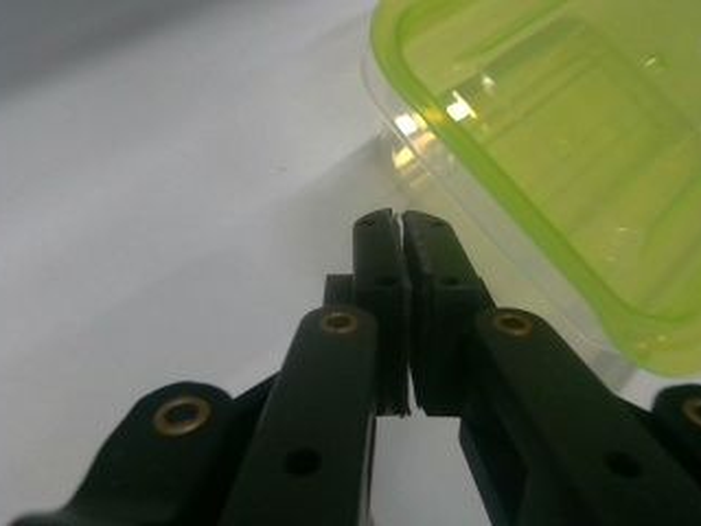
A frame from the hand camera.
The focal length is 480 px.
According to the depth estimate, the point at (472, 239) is 15.2 cm from the camera.
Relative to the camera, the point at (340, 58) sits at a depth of 17.1 cm.
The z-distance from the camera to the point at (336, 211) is 14.9 cm.
